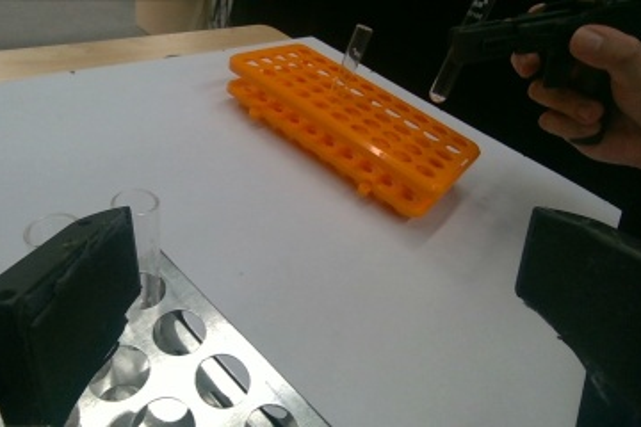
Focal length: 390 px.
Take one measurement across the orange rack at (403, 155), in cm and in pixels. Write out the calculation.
Actual size ≈ 24.0 cm
Edge pixels: (232, 59), (450, 187)
Size in pixels = √((450 - 232)² + (187 - 59)²) = 253 px
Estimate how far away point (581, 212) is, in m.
0.436
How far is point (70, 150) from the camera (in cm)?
30.2
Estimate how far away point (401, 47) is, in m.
1.153
